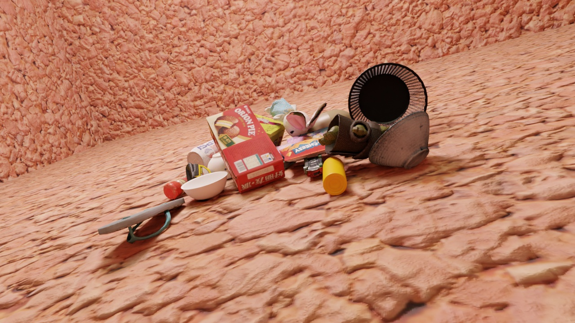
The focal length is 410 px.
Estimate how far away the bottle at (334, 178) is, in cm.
79.7
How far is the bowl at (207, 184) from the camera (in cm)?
95.0
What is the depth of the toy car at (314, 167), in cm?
88.9
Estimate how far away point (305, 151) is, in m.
0.95
